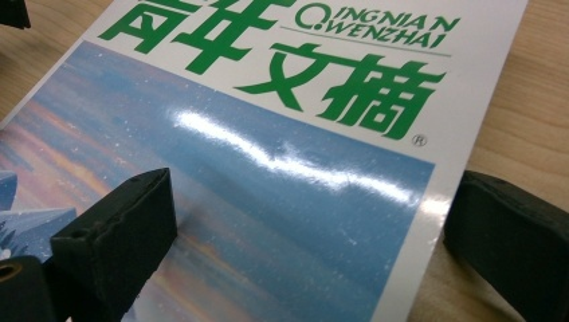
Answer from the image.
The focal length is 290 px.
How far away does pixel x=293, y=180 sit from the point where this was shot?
About 3.4 in

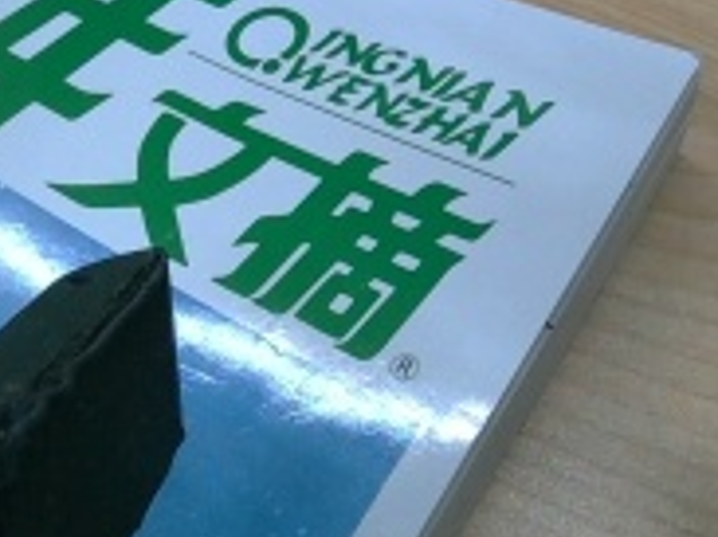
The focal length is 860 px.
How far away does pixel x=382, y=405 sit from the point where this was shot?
About 4.6 in

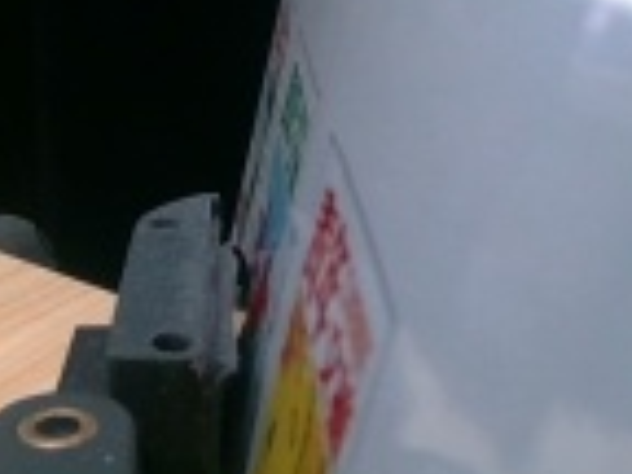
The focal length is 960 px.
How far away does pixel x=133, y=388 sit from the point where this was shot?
About 3.8 in

